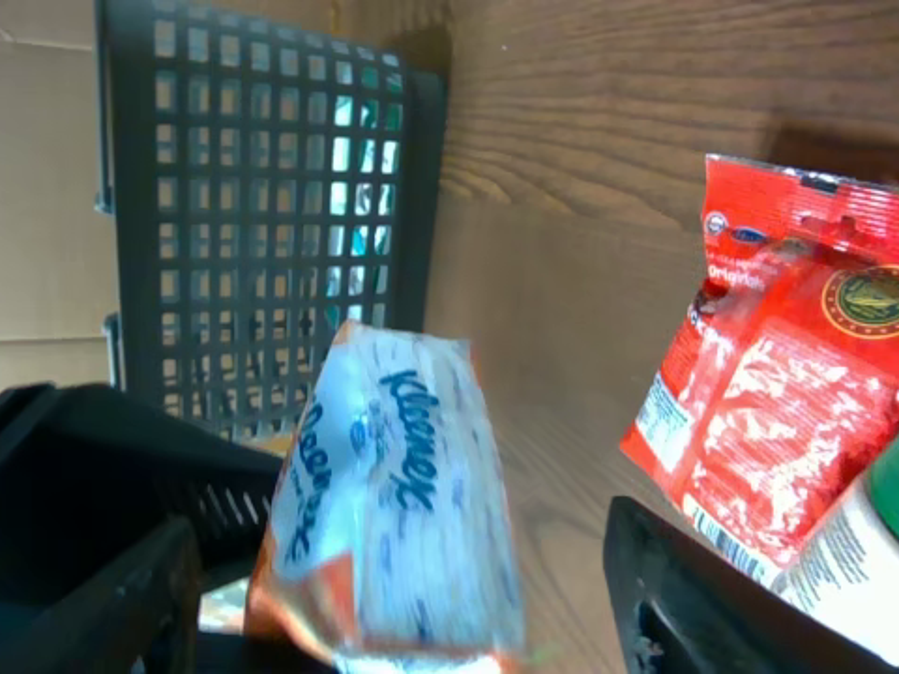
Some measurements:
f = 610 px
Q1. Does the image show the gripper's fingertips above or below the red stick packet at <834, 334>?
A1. Below

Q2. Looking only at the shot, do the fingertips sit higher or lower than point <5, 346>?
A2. Lower

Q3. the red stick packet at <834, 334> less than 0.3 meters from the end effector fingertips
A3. Yep

